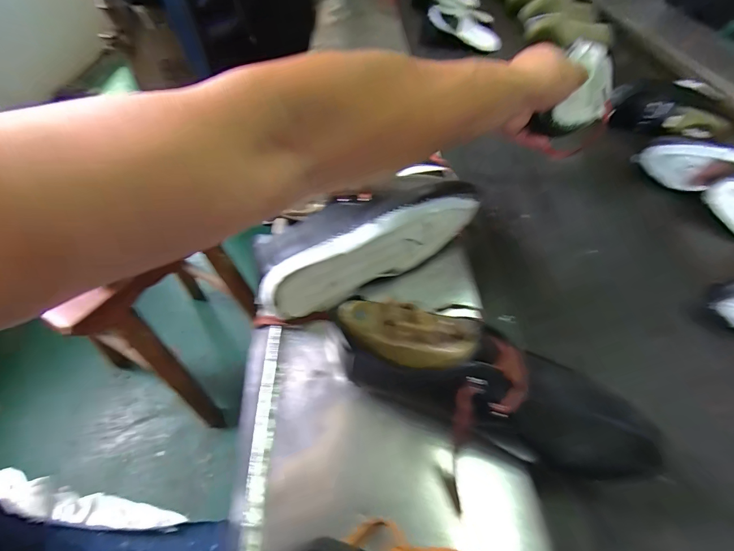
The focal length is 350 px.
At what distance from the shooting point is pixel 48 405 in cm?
96.4

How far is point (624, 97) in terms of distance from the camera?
2.233 ft

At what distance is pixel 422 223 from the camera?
375 mm

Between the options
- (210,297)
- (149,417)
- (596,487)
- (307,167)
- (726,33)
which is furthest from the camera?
(726,33)

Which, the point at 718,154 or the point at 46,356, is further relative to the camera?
the point at 46,356

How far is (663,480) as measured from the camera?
1.051 ft

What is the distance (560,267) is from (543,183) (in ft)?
0.65

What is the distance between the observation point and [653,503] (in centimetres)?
31.1

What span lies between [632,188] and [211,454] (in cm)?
113.3

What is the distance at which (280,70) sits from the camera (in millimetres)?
220

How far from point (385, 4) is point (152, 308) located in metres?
1.24

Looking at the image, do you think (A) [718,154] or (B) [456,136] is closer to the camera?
(B) [456,136]

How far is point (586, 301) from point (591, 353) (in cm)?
7.1

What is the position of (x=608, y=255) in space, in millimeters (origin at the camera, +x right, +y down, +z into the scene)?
(342, -28, 490)

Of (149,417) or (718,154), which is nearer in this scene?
(718,154)

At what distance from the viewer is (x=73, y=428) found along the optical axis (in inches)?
37.25

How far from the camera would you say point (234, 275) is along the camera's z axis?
2.861 feet

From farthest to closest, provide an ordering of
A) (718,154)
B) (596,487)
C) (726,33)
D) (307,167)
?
(726,33) → (718,154) → (596,487) → (307,167)

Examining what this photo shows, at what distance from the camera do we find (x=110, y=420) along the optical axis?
959 millimetres

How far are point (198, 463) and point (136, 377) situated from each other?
0.32 metres

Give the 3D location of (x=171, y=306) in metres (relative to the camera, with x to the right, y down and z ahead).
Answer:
(-0.673, 0.108, 1.195)

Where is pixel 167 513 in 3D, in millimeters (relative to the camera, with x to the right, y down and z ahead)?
(-259, 310, 452)

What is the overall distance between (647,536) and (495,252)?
1.131ft
